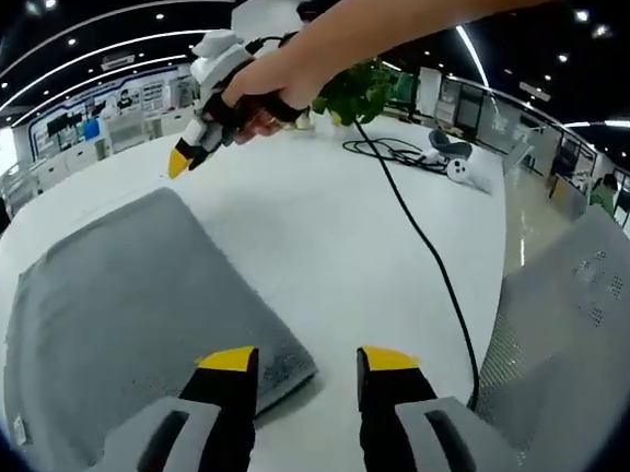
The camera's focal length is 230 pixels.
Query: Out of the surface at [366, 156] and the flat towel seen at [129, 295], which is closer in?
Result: The flat towel seen at [129, 295].
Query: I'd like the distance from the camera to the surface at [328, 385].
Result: Approximately 13.4 centimeters.
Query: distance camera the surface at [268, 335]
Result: Approximately 16.1 centimeters.
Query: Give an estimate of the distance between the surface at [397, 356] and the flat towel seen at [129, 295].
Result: Approximately 23.6 centimeters.
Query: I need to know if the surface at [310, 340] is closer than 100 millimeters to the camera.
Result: No.
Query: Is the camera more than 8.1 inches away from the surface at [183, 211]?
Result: Yes.
